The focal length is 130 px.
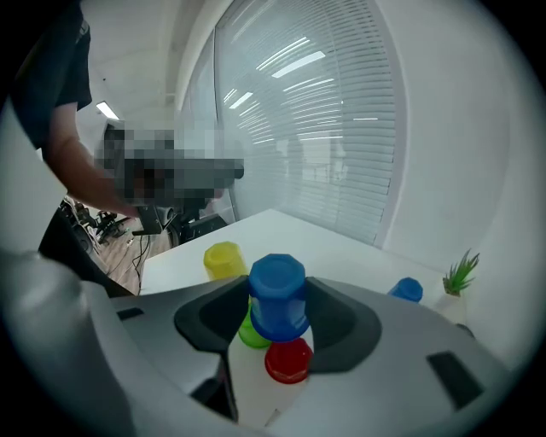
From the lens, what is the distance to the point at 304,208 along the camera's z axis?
552 mm

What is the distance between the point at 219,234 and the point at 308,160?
44.1cm

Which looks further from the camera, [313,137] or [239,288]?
[313,137]

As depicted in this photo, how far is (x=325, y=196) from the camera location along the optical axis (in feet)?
1.50

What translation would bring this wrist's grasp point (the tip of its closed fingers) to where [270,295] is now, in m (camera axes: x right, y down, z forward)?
(0.002, 0.005, -0.024)

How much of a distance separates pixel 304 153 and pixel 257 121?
1.064 feet

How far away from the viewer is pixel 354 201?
380 millimetres

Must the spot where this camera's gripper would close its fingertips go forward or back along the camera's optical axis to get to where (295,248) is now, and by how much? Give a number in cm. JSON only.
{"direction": "forward", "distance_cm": 26.9}

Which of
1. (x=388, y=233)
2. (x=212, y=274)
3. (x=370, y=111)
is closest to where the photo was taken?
(x=212, y=274)

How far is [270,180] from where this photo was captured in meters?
0.65

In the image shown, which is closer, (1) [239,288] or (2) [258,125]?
(1) [239,288]

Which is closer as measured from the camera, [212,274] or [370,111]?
[212,274]

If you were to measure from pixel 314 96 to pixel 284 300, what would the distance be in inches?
20.82

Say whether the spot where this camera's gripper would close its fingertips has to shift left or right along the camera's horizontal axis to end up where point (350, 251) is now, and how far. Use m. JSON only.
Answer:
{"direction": "right", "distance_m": 0.221}

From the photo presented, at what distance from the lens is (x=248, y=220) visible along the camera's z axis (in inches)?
22.33

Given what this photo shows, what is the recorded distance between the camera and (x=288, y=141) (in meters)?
0.48

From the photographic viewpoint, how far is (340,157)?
36.3 centimetres

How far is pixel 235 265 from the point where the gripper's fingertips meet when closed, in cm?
5.5

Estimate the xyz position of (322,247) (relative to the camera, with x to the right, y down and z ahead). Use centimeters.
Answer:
(13.9, 10.0, 37.0)

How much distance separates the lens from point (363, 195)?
352 mm

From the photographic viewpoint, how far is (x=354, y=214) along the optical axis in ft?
1.29

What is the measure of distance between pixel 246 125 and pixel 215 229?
88.1 centimetres

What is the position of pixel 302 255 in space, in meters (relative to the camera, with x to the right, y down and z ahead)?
(0.071, 0.116, 0.346)

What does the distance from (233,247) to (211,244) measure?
12.59 inches

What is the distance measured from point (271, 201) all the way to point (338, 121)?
19.09 inches

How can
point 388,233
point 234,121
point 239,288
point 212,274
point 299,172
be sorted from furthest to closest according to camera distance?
point 234,121 → point 299,172 → point 388,233 → point 212,274 → point 239,288

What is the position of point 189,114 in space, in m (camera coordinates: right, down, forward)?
(-1.334, -1.521, 1.445)
